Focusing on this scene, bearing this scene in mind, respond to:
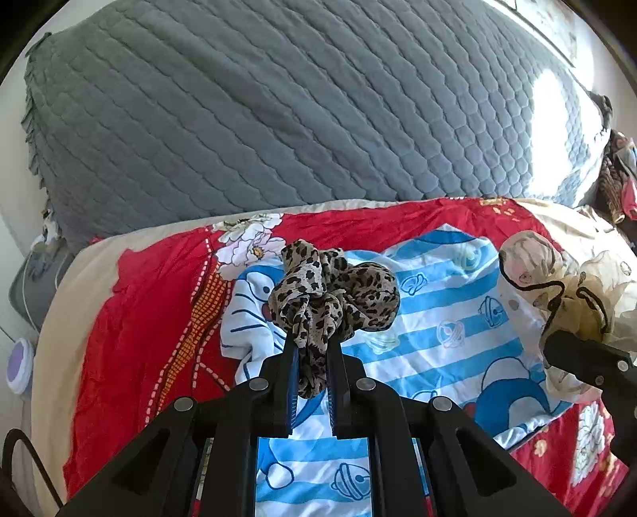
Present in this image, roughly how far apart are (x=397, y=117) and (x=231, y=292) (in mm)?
410

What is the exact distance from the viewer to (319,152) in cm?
39.7

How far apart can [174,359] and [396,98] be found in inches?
20.53

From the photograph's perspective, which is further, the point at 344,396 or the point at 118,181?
the point at 118,181

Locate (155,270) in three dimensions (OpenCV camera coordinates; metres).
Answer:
(-0.228, -0.003, 0.301)

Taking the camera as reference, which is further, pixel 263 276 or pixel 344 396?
pixel 263 276

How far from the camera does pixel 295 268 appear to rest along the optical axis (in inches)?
5.09

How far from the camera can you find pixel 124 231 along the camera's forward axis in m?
0.404

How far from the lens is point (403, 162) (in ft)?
1.409

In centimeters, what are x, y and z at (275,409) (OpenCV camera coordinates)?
(-1.2, 4.2, 6.7)

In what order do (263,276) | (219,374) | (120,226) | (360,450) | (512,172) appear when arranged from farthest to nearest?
(512,172), (120,226), (263,276), (219,374), (360,450)

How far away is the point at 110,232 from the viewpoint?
39.5 centimetres

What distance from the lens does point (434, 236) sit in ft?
0.867

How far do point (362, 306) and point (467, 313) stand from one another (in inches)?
8.06

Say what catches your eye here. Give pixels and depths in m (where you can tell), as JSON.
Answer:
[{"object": "grey quilted cover", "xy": [279, 111], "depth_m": 0.340}, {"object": "bed", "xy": [92, 254]}, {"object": "blue-and-white striped cartoon cloth", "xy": [430, 318], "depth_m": 0.254}, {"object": "leopard-print cloth", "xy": [335, 294], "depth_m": 0.125}]

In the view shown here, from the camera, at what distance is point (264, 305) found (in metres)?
0.243

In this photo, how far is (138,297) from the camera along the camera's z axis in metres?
0.271

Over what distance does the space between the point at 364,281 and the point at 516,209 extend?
0.485m
